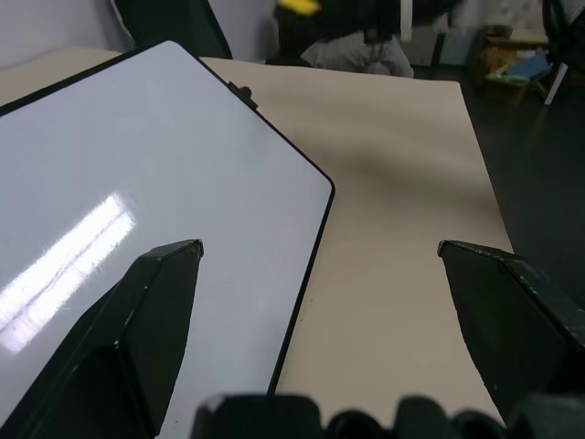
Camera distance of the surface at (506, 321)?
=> 7.3 centimetres
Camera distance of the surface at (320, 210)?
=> 30.4 centimetres
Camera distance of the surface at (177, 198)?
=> 21.5 centimetres
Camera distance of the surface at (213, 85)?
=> 29.8 centimetres
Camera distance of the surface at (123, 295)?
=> 6.6 centimetres
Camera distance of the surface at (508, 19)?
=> 30.0 centimetres
